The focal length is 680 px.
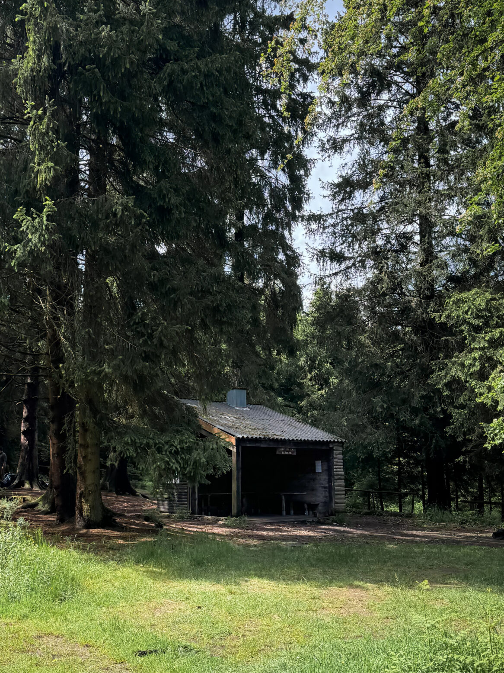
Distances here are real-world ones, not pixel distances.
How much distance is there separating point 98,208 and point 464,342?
12230 millimetres

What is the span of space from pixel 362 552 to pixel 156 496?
5.14 metres

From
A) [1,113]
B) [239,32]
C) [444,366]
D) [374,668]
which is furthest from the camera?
[444,366]

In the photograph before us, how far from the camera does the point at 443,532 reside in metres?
18.1

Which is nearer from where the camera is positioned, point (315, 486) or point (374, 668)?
point (374, 668)

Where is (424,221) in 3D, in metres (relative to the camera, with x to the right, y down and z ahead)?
(5.14, -3.42, 21.00)

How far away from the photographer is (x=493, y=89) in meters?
7.47

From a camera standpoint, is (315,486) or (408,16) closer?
(408,16)

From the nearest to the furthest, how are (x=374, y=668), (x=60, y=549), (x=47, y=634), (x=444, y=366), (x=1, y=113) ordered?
(x=374, y=668) < (x=47, y=634) < (x=60, y=549) < (x=1, y=113) < (x=444, y=366)

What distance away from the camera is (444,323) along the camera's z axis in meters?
21.0

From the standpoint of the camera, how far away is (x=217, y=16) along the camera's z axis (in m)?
14.4

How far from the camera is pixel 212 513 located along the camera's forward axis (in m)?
22.2

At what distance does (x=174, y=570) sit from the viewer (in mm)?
10940

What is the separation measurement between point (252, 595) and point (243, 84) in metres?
9.63

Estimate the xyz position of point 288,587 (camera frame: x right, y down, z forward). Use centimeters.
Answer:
(53, 366, 995)

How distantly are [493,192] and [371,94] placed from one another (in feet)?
51.5

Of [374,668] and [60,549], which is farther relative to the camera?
[60,549]

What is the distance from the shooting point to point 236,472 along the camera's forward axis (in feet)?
66.3

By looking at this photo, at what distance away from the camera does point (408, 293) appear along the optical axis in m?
21.4

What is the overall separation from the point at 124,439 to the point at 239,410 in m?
11.3

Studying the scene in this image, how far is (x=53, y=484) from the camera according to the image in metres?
16.3

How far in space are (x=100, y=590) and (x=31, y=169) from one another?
696 centimetres

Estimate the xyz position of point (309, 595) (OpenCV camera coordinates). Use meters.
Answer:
(0.79, 3.58, 9.46)
